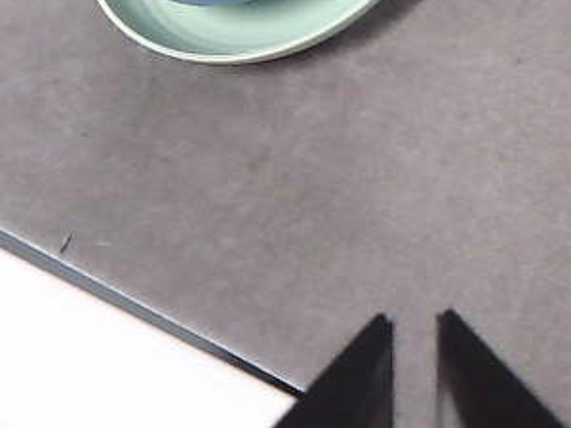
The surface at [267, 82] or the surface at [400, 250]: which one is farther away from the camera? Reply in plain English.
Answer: My answer is the surface at [267, 82].
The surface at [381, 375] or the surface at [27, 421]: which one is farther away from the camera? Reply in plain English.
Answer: My answer is the surface at [27, 421].
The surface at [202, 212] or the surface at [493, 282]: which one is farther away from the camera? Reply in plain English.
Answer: My answer is the surface at [202, 212].
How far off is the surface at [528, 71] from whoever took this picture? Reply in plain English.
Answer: The surface at [528, 71] sits about 382 mm away.
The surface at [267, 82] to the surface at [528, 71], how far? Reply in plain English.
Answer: That's roughly 131 mm.
